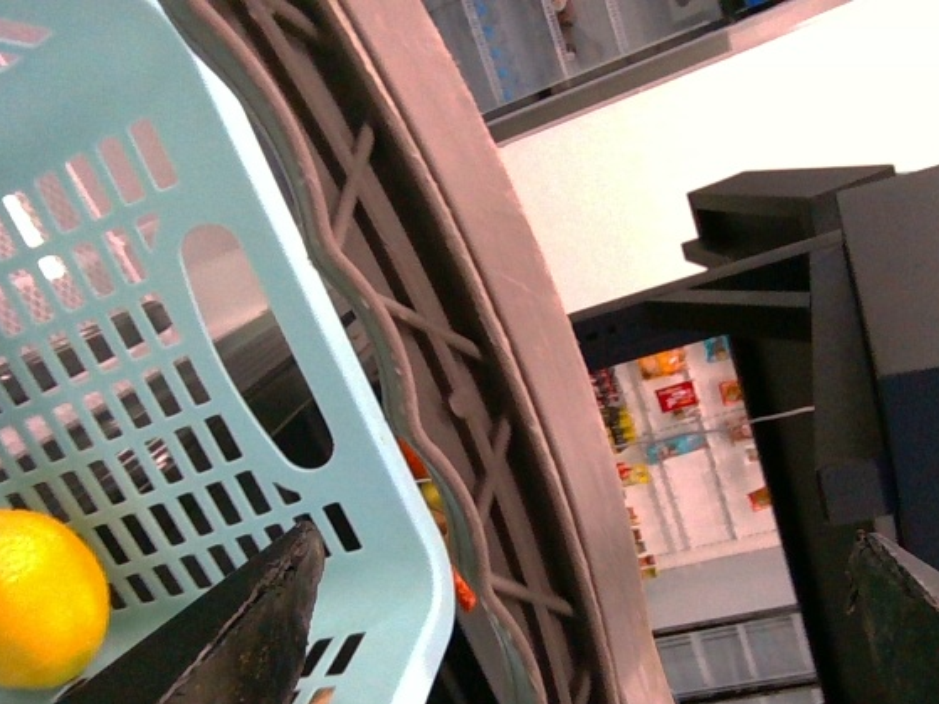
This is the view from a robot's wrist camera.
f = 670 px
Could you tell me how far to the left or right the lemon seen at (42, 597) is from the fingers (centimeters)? left: 20.0 centimeters
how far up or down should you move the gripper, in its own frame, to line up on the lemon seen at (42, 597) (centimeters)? down: 12.6 centimeters
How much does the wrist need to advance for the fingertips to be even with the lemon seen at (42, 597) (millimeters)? 113 millimeters
